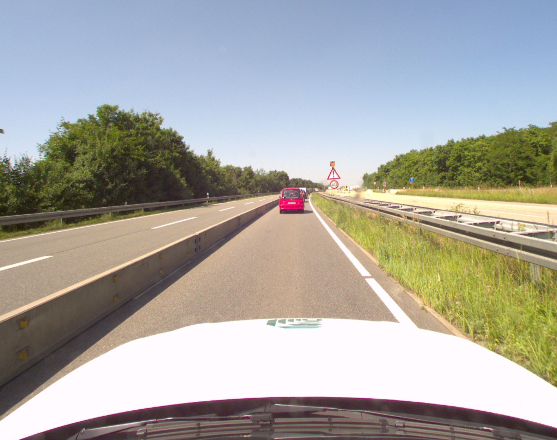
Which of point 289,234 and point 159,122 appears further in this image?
point 159,122

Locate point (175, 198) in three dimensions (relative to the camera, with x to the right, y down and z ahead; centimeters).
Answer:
(-1050, -225, 3540)

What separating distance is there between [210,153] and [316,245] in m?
49.5

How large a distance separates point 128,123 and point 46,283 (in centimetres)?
2601

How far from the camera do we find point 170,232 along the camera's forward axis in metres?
13.0

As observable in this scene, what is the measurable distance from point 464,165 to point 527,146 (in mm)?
10899

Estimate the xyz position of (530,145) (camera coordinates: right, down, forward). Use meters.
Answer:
(40.14, -11.73, 52.18)

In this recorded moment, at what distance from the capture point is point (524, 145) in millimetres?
51975

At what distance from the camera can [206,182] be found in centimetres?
4835

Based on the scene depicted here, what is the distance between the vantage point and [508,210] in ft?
47.9

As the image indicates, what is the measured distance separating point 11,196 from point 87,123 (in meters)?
14.5

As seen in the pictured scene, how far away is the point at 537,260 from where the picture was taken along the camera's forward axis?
12.0ft

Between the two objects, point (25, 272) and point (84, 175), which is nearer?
point (25, 272)

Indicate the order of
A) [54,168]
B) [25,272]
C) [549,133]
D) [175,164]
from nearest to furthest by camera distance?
[25,272]
[54,168]
[175,164]
[549,133]

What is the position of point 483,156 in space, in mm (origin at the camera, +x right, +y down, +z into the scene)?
(35592, -10970, 57427)

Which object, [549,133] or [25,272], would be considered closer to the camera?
[25,272]

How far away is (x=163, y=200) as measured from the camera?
32616mm

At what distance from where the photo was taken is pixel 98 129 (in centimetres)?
2824

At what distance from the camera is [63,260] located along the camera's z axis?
26.8 feet

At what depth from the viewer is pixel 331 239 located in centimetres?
1054

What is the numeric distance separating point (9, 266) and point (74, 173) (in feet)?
54.7

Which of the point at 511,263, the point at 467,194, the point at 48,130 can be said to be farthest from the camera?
the point at 467,194

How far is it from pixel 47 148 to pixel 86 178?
24.5 feet
